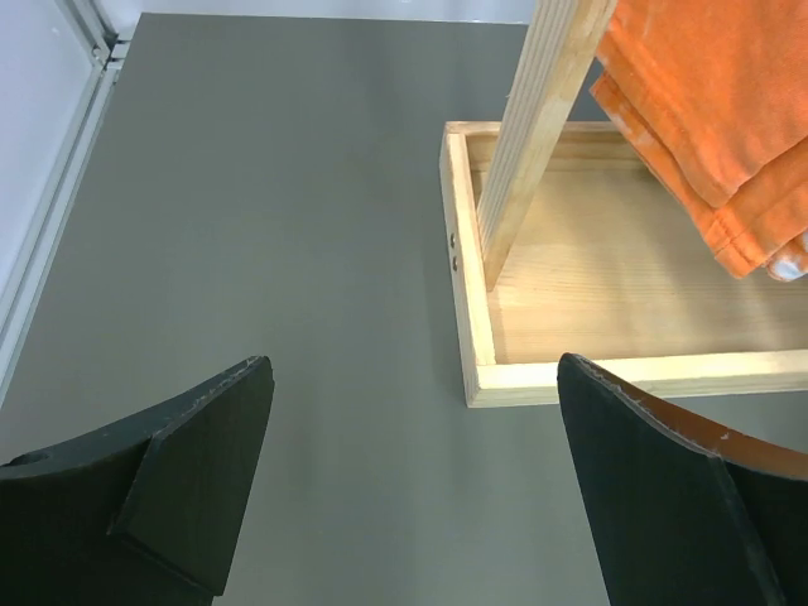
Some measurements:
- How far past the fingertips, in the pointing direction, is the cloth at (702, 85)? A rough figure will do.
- 16 centimetres
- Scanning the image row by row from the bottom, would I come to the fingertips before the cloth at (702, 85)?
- yes
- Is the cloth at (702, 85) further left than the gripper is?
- no
